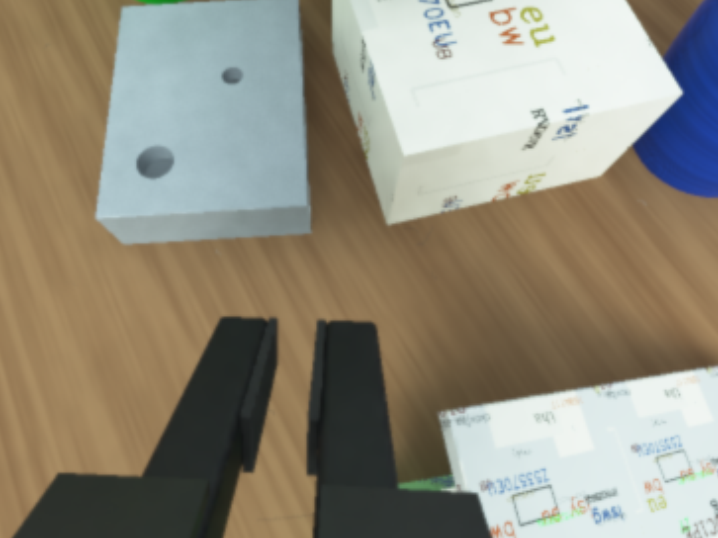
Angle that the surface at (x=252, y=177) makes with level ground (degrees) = 0
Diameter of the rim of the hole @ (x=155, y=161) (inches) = 0.5
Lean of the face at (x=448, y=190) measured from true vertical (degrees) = 0
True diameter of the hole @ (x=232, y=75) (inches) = 0.3
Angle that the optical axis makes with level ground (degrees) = 72
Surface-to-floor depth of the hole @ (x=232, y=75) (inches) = 0.3
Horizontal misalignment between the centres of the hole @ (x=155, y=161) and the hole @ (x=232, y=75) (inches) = 1.8
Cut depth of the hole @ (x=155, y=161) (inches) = 0.4
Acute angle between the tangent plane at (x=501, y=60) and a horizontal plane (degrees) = 0
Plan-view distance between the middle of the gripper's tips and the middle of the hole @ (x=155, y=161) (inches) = 3.4
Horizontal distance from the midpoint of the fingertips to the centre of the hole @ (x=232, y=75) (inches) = 4.2
